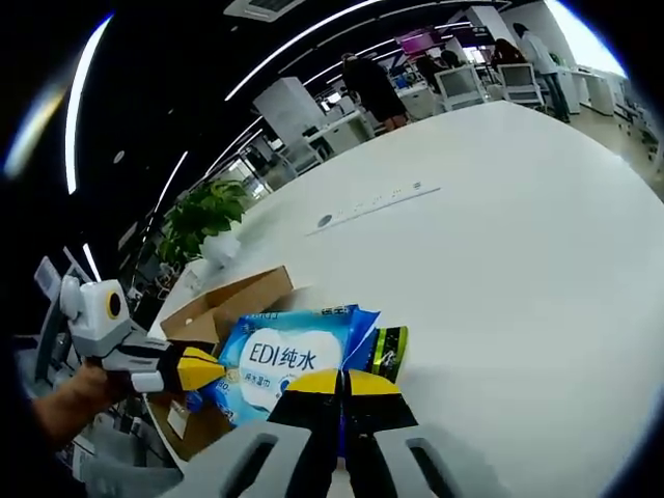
Along the viewing direction, how far away is the surface at (393, 392)? Reply in plain English. Answer: The range from the camera to the surface at (393, 392) is 8.1 cm.
The surface at (338, 174): less than 200 cm from camera? Answer: Yep.
what depth is the surface at (166, 283) at
Reply in plain English. Answer: Seen from the camera, the surface at (166, 283) lies at a depth of 409.6 cm.
What's the distance from my viewpoint to the surface at (528, 267)? Reply in plain English. Answer: The surface at (528, 267) lies at roughly 16.3 cm from the camera.
